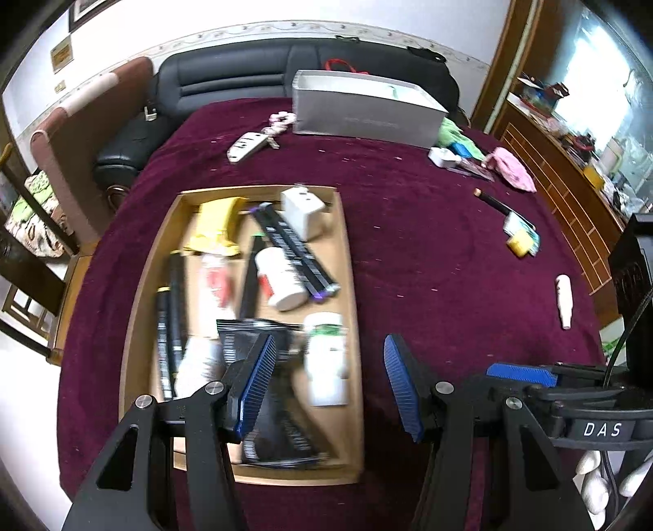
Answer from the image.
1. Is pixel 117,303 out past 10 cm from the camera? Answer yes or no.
Yes
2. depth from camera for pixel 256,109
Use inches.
19.0 in
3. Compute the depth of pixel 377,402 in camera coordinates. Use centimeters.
20.8 cm
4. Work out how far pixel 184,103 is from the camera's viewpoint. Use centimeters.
100.9 cm
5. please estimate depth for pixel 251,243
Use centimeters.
26.6 cm
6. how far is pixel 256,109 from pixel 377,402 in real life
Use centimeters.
61.8 cm
